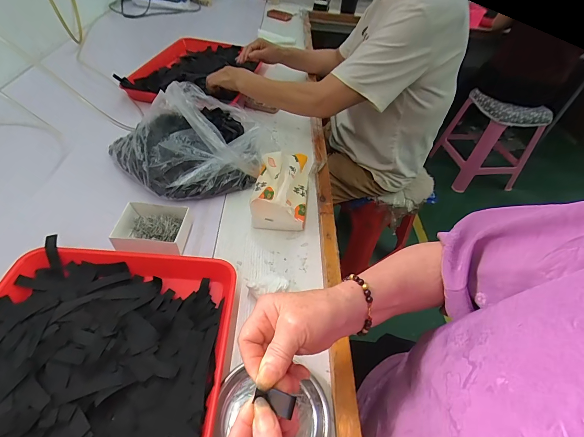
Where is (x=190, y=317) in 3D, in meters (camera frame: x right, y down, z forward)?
(-0.134, 0.131, 0.409)

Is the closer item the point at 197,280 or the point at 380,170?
the point at 197,280

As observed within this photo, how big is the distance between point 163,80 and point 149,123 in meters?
0.360

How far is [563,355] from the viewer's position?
20.5cm

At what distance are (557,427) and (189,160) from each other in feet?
1.806

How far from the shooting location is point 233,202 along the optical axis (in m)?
0.586

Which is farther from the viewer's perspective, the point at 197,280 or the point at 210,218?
the point at 210,218

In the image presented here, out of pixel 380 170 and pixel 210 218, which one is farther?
pixel 380 170

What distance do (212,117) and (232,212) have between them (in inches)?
8.28

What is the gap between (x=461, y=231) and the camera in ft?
1.210

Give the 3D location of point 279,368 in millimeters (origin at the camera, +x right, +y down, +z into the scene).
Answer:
(-10, 123, 253)

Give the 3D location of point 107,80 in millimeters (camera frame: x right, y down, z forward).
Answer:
(-511, -381, 856)

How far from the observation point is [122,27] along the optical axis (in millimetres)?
1272

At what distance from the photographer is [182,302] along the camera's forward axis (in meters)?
0.429

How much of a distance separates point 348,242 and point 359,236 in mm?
46

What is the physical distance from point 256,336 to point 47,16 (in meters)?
1.074

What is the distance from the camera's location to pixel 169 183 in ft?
1.749

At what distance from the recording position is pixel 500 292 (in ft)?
1.020

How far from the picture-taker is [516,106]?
1.337m

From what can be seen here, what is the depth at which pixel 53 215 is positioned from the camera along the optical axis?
1.717 feet

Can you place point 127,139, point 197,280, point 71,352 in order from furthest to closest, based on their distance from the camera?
point 127,139 > point 197,280 > point 71,352

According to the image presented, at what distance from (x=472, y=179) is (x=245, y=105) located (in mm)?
1291

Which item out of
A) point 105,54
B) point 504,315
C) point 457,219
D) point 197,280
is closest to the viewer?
point 504,315
